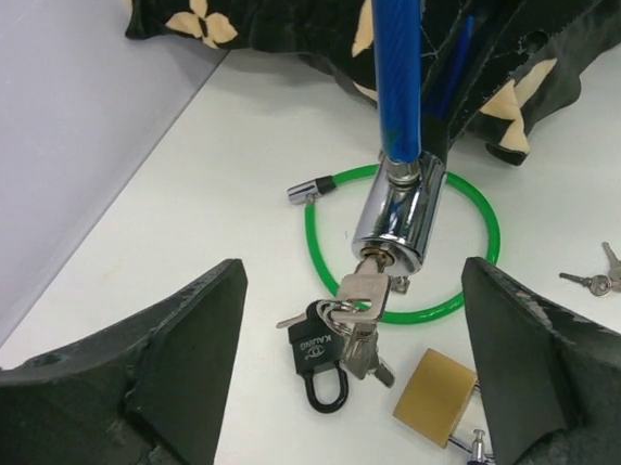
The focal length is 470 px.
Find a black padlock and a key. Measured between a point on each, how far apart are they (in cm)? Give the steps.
Black padlock: pixel (316, 343), depth ≈ 44.7 cm
Key: pixel (597, 283), depth ≈ 41.7 cm
Difference in the image plane ≈ 26.1 cm
Depth difference = 44.7 − 41.7 = 3.0 cm
Total distance = √(difference in the image plane² + depth difference²) = √(26.1² + 3.0²) = 26.3 cm
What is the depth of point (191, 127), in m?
0.746
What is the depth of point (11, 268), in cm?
63.4
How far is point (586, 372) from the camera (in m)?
0.069
